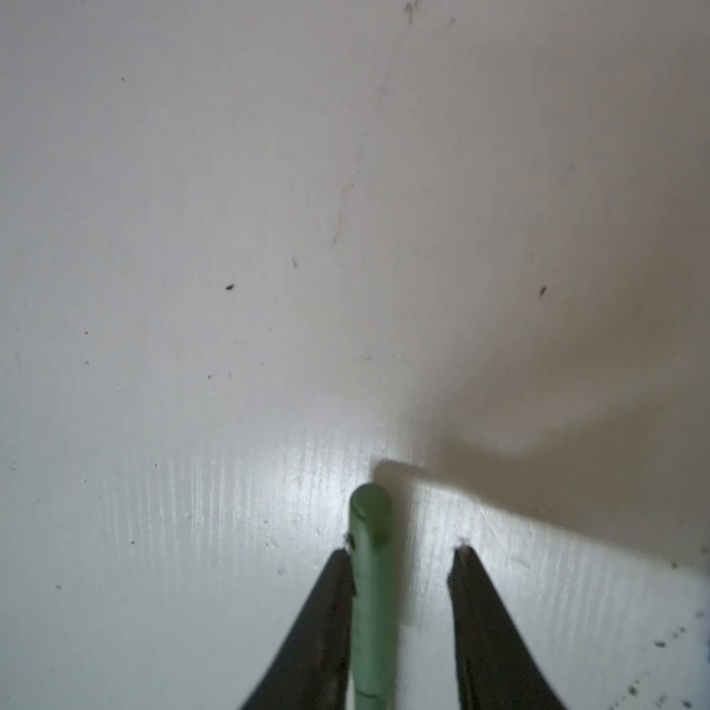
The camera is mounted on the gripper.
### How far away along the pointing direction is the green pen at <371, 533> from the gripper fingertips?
About 0.7 inches.

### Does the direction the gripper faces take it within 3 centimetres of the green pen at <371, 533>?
Yes.

